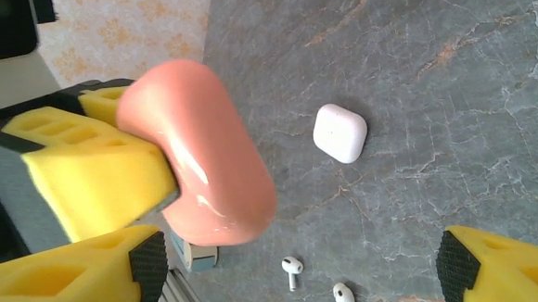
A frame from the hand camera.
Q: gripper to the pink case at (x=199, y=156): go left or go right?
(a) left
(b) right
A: a
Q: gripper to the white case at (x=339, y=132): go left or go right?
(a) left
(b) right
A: b
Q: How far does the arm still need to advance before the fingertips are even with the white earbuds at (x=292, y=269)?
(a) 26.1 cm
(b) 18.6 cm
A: b
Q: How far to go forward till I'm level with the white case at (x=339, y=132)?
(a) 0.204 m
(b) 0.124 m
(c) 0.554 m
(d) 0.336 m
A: a
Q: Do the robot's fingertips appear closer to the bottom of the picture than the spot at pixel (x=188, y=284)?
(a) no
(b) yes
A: a
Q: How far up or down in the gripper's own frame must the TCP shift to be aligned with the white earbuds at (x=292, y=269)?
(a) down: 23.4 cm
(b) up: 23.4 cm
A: a
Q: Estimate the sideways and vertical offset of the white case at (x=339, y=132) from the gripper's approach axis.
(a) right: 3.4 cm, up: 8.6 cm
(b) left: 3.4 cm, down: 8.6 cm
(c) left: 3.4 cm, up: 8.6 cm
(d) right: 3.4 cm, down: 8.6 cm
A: d
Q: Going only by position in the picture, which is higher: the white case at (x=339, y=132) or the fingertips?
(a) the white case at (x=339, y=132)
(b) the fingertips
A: a
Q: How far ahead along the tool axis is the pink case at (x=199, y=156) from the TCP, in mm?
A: 14 mm.
